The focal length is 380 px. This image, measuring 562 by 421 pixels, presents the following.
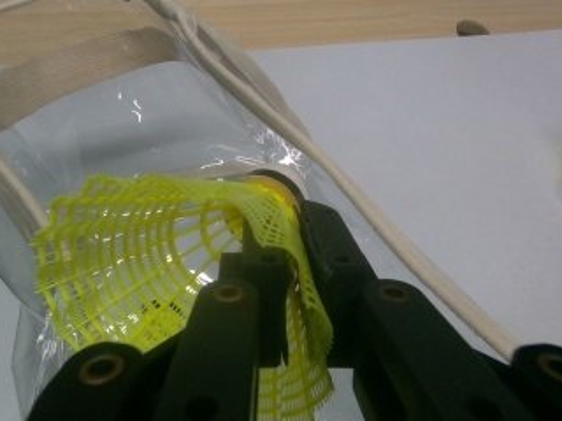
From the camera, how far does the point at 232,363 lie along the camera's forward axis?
0.181ft

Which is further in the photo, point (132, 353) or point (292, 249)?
point (292, 249)

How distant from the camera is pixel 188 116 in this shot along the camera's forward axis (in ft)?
1.03

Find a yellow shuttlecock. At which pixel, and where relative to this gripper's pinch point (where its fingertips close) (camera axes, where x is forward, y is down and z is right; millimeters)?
(167, 264), offset (48, 17, -50)

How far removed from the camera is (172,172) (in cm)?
29.9

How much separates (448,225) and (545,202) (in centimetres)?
11.7

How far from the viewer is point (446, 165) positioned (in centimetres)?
37.8

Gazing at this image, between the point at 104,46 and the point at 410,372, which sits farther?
the point at 104,46

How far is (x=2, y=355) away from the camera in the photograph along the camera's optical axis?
23.0 centimetres

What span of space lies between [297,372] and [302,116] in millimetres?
298

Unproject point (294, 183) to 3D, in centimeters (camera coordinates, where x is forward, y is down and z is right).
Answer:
(15.1, -1.1, 0.5)

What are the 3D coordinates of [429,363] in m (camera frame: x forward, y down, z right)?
(0.056, 0.022, 0.021)

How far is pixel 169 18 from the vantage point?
0.15 meters

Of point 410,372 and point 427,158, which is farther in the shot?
point 427,158

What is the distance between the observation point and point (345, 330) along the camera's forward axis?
0.08 meters

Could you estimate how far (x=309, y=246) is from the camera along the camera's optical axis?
3.57 inches

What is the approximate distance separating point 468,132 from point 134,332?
37.7 centimetres

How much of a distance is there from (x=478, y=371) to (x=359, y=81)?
1.211 feet
